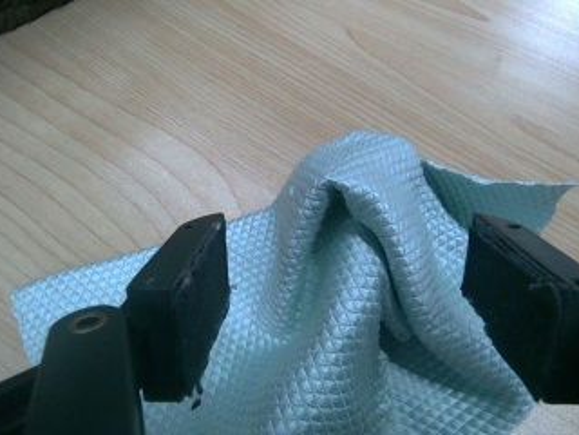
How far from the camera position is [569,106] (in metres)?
0.177

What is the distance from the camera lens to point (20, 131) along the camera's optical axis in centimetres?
17.5

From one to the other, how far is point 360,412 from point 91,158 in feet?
0.469

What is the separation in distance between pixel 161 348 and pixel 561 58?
22.4 cm

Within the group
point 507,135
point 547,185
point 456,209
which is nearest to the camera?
point 547,185

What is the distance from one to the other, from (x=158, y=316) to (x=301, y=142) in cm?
11.8

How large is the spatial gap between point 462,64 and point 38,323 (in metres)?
0.204

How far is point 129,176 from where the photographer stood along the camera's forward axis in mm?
165

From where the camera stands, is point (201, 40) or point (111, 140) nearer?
point (111, 140)

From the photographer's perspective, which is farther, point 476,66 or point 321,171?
point 476,66

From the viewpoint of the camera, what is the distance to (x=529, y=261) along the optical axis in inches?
2.87

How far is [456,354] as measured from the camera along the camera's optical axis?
9.7 cm

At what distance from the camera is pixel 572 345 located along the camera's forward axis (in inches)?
2.50

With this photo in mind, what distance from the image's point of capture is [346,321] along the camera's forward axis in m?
0.100

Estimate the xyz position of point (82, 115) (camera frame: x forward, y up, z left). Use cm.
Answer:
(17.8, 4.5, 9.1)

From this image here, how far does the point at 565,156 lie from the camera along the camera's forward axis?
0.166 metres

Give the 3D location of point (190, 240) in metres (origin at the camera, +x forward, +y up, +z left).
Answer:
(0.086, -0.005, 0.021)

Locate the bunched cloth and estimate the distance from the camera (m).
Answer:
(337, 272), 0.106 m
